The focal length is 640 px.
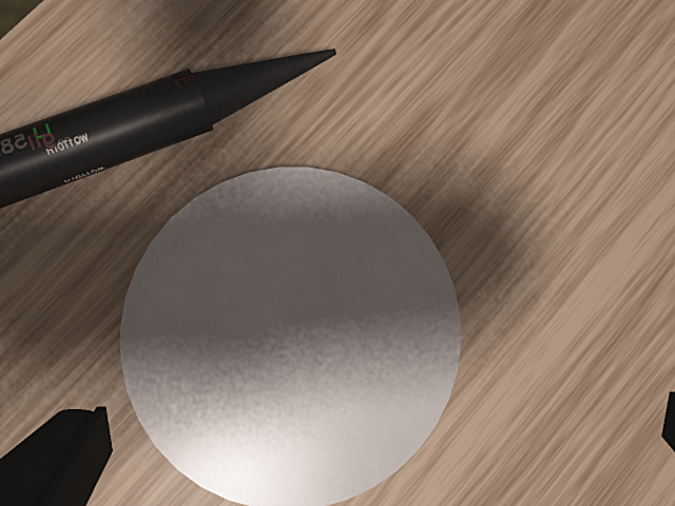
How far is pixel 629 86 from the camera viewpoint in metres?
0.213

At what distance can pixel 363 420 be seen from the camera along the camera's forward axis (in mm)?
188

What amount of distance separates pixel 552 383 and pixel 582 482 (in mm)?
33

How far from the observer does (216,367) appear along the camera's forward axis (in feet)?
0.596

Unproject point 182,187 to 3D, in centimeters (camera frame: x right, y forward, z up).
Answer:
(-4.5, 18.6, 1.9)

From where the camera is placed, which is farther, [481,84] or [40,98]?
[481,84]

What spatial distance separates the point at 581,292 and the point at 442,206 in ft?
0.179

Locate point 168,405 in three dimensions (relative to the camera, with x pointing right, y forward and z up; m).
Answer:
(-0.048, 0.179, -0.043)

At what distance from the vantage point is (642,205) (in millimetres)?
212

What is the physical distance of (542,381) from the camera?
0.203 m

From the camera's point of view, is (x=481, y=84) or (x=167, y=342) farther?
(x=481, y=84)

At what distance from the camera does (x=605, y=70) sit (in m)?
0.211

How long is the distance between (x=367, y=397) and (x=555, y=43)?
0.130 meters

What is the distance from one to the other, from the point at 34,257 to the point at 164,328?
41 mm

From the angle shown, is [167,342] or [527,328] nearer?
[167,342]

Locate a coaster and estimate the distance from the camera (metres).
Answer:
(290,337), 0.186 metres

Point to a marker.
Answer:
(135, 123)

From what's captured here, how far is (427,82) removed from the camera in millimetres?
200

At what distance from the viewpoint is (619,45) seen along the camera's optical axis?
213 millimetres
